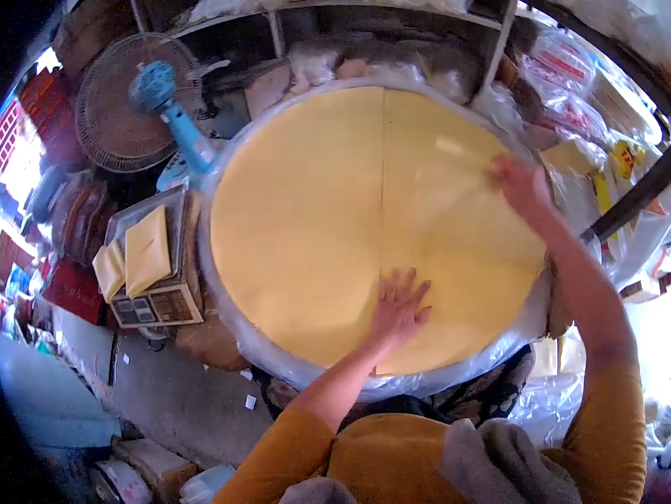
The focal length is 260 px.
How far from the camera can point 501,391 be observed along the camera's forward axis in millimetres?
427

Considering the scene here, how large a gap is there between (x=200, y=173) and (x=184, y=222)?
0.523 feet

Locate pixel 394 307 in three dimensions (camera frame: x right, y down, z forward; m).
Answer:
(0.112, 0.109, 0.485)

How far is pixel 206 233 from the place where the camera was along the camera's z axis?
1.872ft

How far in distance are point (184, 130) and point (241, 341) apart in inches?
22.10

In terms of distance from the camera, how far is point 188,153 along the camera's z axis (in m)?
0.607

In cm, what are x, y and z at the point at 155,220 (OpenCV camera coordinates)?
(-43.3, -6.9, 50.3)

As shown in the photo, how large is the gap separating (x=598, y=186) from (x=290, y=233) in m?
0.868

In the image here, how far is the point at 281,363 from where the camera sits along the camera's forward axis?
1.545ft

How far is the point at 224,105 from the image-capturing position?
66.5 cm

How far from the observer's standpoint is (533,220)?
0.861 ft

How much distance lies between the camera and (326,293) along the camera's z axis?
60.6 cm

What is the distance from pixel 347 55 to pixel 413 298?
0.852 metres

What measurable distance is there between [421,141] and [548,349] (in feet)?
2.427

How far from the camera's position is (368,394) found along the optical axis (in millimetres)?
451

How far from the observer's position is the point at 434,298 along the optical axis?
496 millimetres

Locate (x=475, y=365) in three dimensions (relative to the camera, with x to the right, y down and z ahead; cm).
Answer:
(28.5, 24.3, 44.5)

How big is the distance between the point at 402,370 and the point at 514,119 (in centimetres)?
79.6
